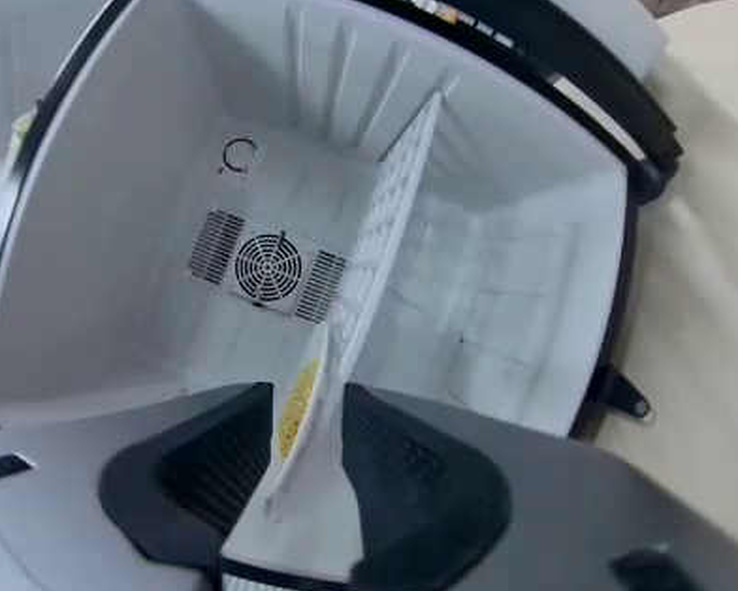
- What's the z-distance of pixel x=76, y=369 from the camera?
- ~18 centimeters
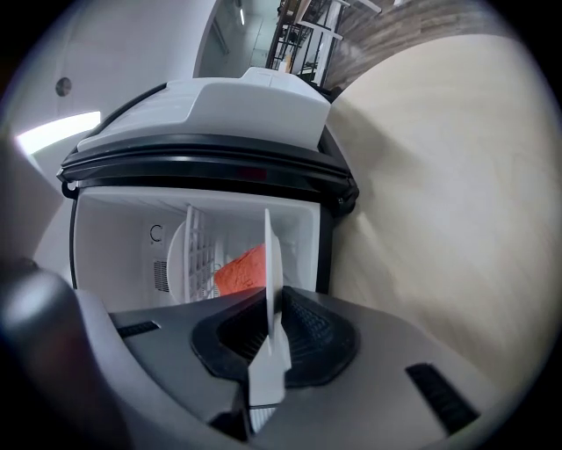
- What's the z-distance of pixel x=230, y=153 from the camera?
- ~11 centimeters
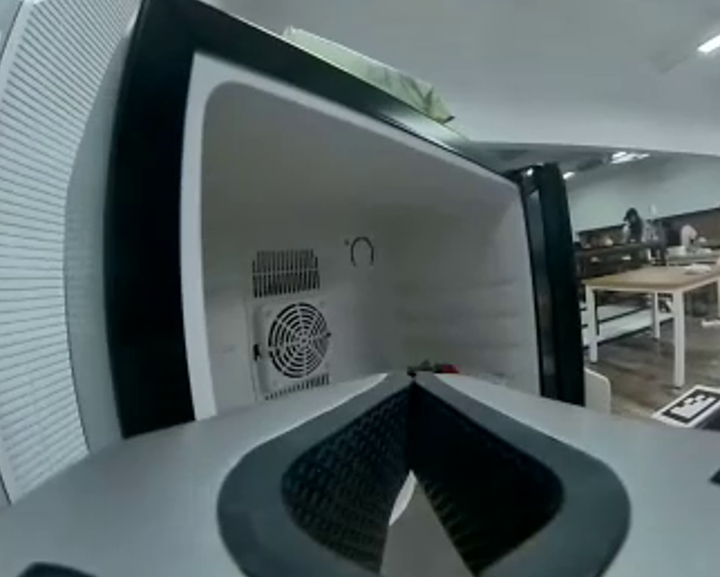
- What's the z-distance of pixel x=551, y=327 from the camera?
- ~38 centimeters
